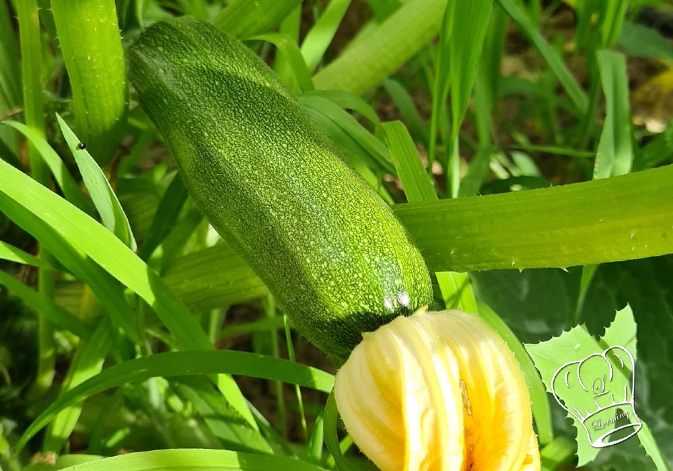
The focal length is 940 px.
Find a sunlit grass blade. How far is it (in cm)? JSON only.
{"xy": [185, 369], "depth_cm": 38.2}
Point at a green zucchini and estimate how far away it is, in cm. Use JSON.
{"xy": [277, 187], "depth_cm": 37.5}
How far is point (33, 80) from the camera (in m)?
0.411
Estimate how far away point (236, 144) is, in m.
0.388
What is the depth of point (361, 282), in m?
0.364
